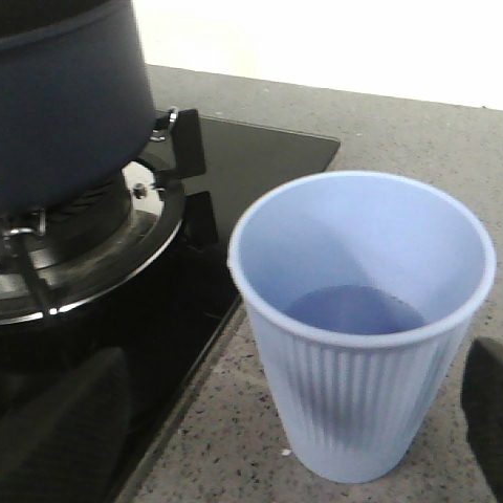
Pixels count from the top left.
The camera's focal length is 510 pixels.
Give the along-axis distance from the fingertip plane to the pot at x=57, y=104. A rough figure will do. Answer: Approx. 14 cm.
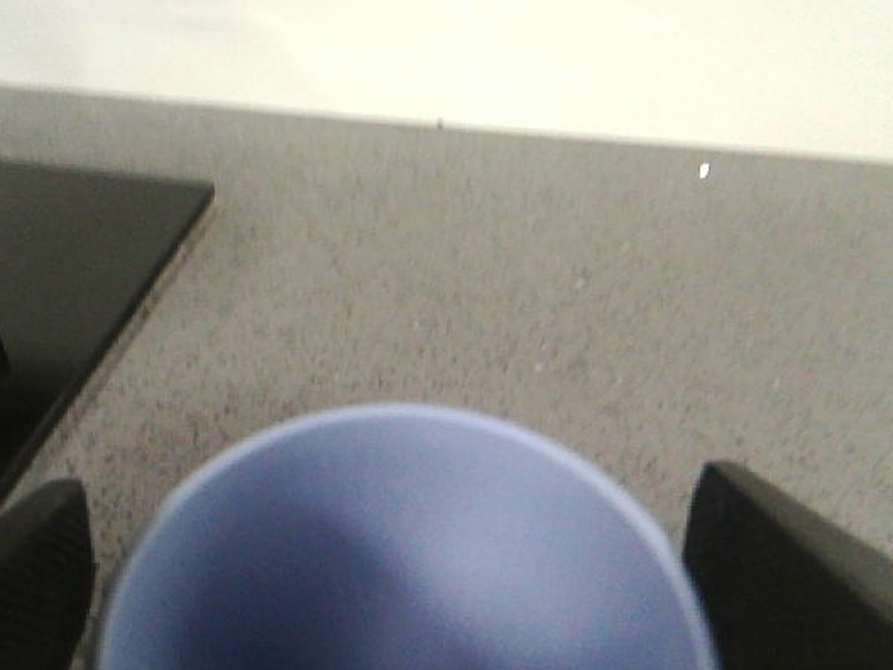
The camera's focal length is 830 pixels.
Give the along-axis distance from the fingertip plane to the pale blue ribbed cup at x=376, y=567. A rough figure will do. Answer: Approx. 3 cm.
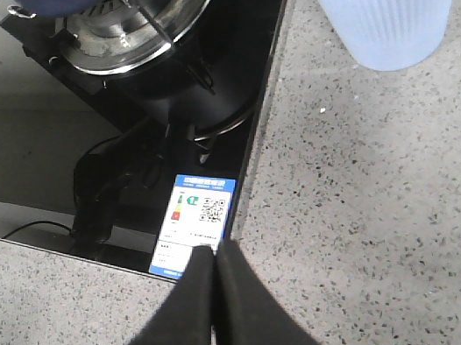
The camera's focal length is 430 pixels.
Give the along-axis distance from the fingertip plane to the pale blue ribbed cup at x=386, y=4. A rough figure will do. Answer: Approx. 11 cm.
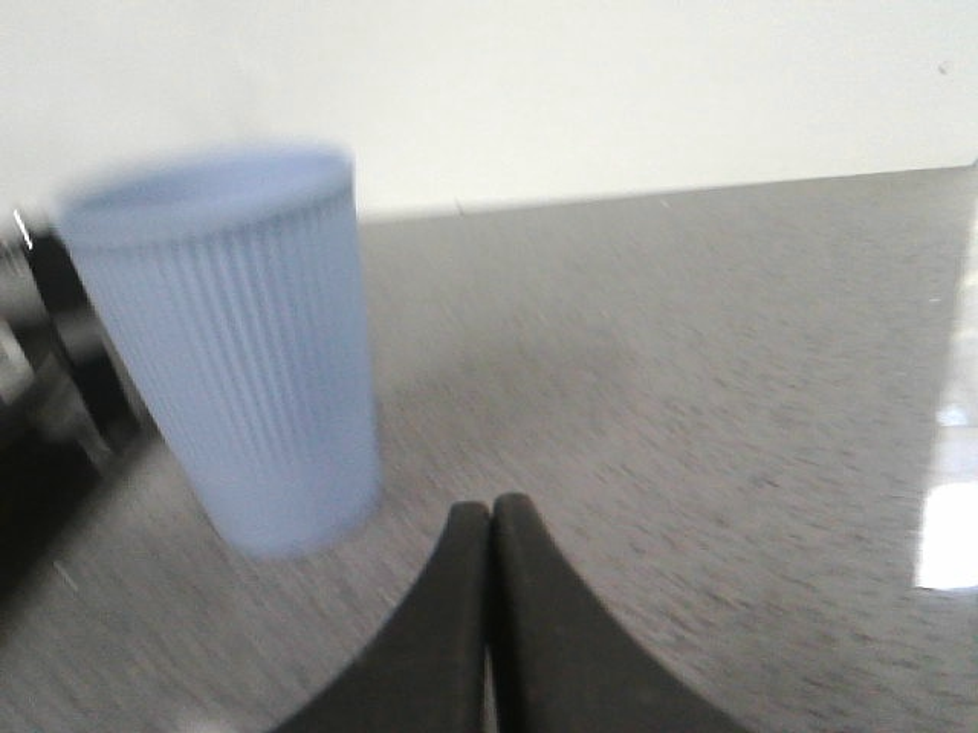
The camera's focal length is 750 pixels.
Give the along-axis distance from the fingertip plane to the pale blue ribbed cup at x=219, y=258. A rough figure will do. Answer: Approx. 8 cm.
